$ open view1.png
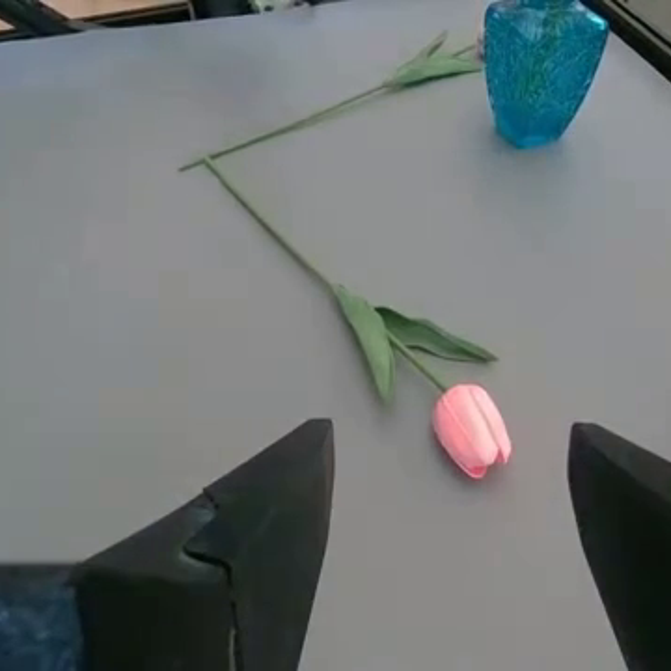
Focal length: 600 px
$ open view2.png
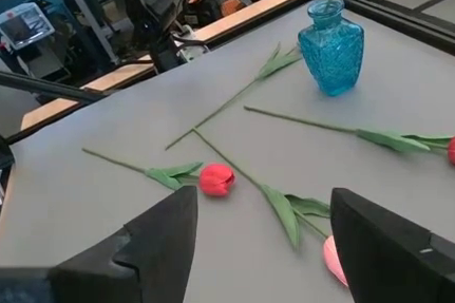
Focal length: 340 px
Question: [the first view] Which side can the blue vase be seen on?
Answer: right

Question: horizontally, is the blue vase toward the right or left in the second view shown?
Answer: right

